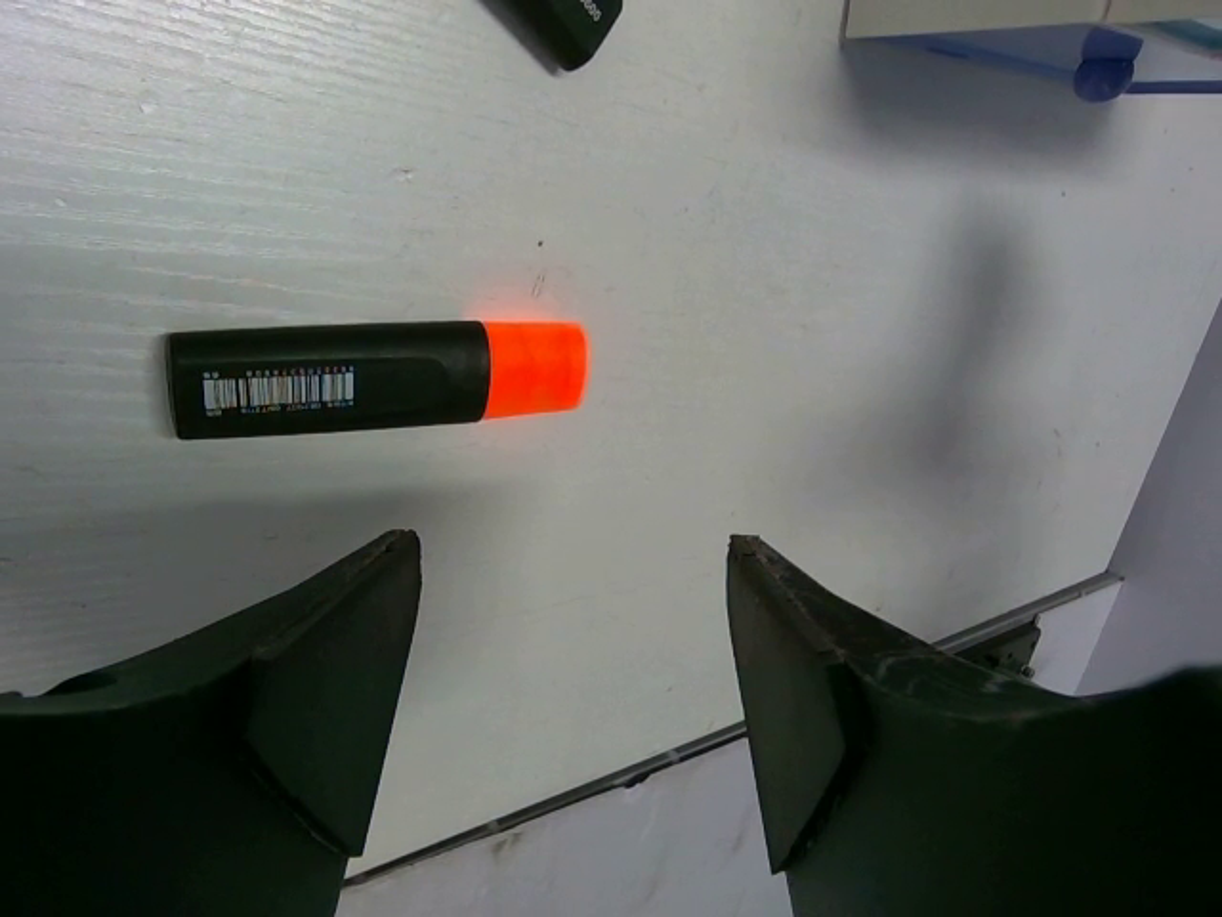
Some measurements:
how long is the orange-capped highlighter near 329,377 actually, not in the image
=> 105 mm
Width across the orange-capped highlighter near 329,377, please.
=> 25 mm
